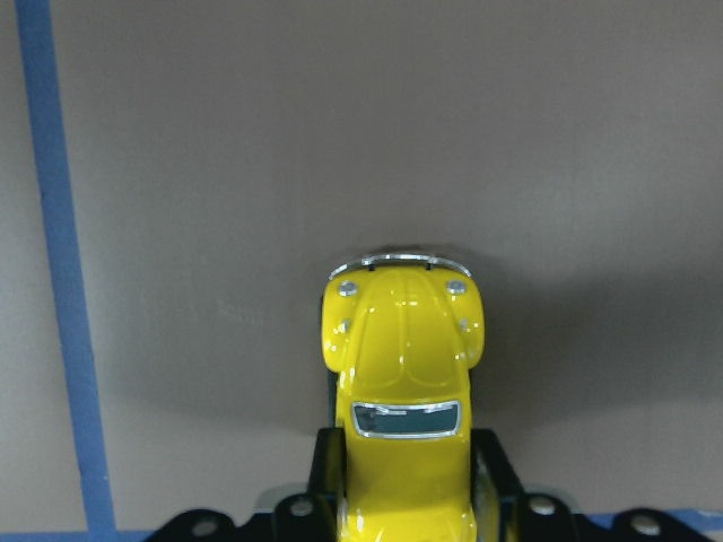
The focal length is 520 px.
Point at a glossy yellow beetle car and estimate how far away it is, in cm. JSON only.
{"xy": [402, 321], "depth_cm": 14.3}
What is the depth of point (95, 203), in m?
0.159
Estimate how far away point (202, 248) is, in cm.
16.3
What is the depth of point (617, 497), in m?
0.181
